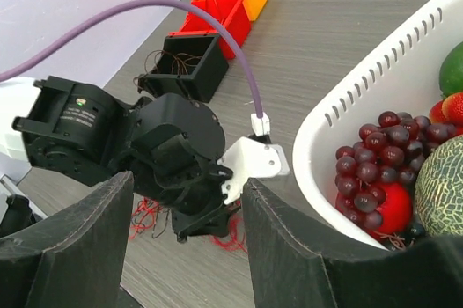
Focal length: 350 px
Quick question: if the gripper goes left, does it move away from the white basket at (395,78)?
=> yes
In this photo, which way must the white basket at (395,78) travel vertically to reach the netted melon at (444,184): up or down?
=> down
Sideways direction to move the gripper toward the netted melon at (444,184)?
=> right
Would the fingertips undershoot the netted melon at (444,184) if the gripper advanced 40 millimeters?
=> yes
